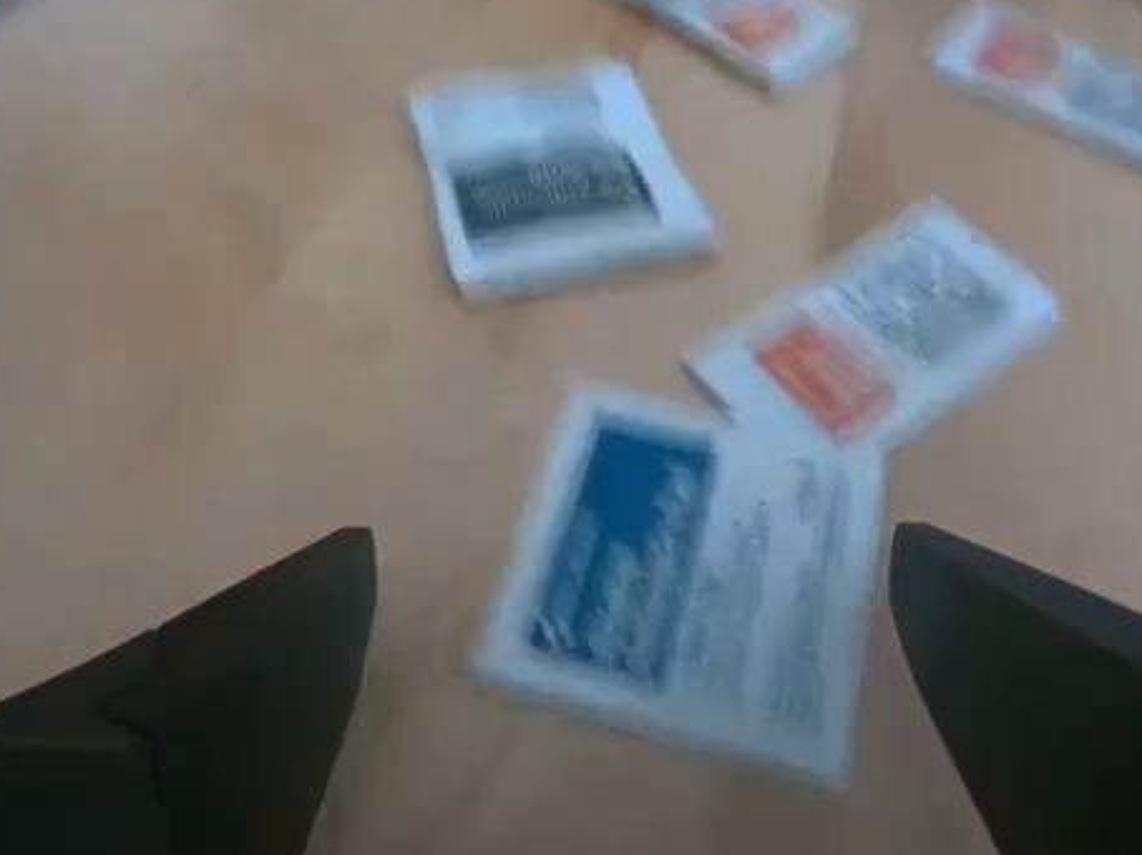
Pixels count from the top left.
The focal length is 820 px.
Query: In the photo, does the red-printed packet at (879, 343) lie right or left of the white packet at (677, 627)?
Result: right
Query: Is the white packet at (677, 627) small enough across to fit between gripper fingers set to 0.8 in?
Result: no
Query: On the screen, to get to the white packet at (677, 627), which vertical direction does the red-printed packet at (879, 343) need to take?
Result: down
